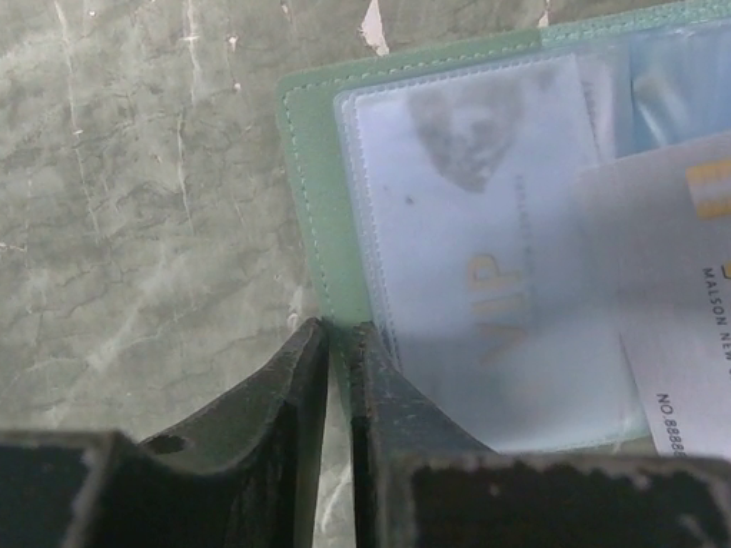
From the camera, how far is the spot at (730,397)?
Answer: 13.4 cm, roughly.
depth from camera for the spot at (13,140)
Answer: About 14.1 cm from the camera.
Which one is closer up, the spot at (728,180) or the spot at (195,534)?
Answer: The spot at (195,534) is nearer.
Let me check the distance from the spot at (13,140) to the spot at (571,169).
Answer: Approximately 12.8 cm.
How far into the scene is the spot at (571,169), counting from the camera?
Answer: Estimated at 13.6 cm.
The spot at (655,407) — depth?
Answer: About 14.5 cm from the camera.
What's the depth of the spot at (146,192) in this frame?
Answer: Its depth is about 14.5 cm.
